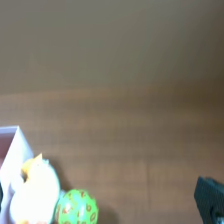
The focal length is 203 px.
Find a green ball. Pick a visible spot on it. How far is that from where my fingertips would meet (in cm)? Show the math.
Where the fingertips would meet: pixel (103, 185), depth ~ 9.5 cm
Green ball: pixel (77, 208), depth ~ 28.4 cm
Ahead = object depth - fingertip depth = 28.4 - 9.5 = 18.9 cm
Right of the fingertips ~ -3.6 cm
Down from the fingertips ~ 10.3 cm
Straight-line distance = sqrt(ahead**2 + right**2 + down**2) = sqrt(18.9**2 + (-3.6)**2 + 10.3**2) = 21.8 cm
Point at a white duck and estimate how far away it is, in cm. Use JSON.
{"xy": [35, 190], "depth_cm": 31.3}
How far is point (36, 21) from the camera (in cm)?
51.7
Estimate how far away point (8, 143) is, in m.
0.412
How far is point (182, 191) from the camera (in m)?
0.358
